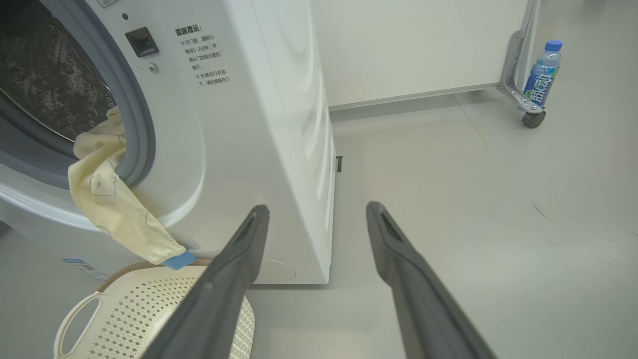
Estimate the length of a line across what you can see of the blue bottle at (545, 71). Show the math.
Actual size ~ 6.8 cm
Edges: (532, 66), (555, 75)
Apparent size = sqrt((555 - 532)**2 + (75 - 66)**2) = 25 px
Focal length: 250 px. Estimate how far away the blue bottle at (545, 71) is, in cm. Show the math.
Distance = focal length * actual size / apparent size = 250 * 6.8 / 25 = 68.0 cm
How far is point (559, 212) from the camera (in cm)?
52.5
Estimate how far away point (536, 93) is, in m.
0.74
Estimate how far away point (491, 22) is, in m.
0.68
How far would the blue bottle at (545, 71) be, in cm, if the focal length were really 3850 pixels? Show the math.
Distance = focal length * actual size / apparent size = 3850 * 6.8 / 25 = 1047.2 cm
